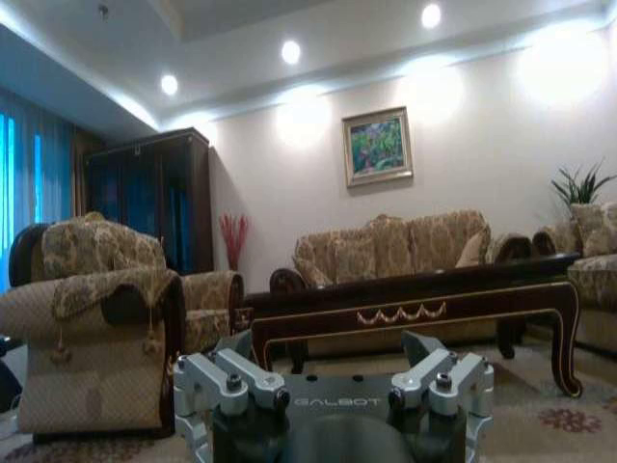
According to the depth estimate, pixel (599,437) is 1.13 m from the camera.
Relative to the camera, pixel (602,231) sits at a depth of 2.05 m.
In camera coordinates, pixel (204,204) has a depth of 3.92 m.
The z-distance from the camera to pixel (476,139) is 3.56 m.
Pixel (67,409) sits 1.67 m from the camera.
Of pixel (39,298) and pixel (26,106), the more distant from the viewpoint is pixel (26,106).
